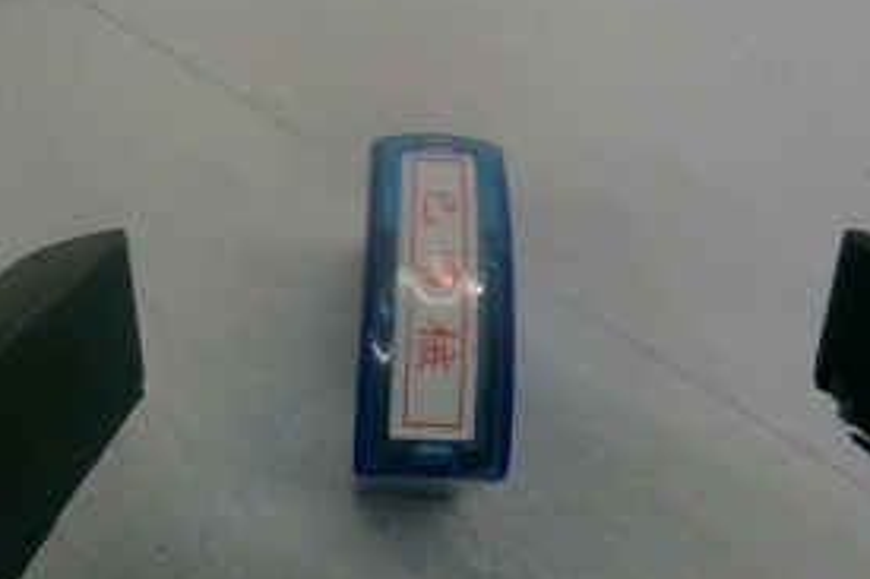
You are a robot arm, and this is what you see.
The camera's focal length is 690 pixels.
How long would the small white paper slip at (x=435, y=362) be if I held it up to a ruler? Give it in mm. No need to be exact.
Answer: I'd say 37 mm.
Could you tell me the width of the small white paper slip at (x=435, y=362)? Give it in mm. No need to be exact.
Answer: Roughly 10 mm.
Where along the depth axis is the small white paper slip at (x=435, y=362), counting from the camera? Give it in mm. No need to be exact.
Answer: The small white paper slip at (x=435, y=362) sits about 85 mm away.
